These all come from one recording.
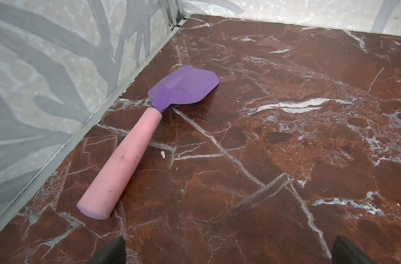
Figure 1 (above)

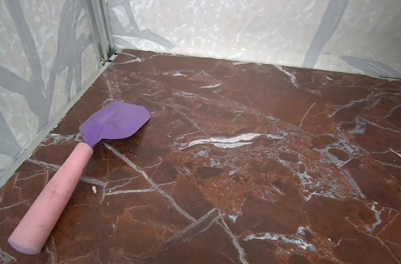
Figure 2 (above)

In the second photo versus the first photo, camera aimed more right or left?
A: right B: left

A

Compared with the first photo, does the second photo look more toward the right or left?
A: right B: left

A

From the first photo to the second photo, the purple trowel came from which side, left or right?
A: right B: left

A

